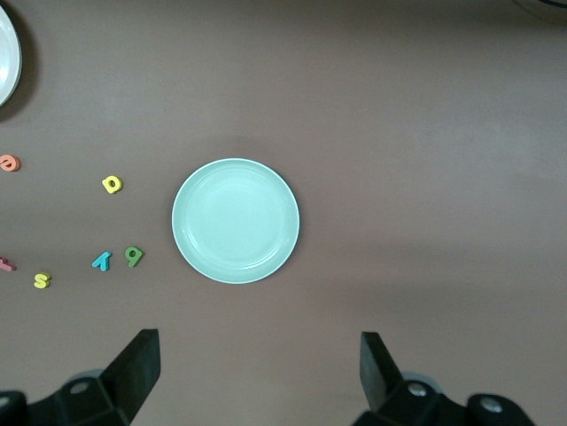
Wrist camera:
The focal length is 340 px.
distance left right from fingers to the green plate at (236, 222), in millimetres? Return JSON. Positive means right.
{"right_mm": -66}

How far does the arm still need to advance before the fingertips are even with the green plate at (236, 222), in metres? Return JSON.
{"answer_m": 0.397}

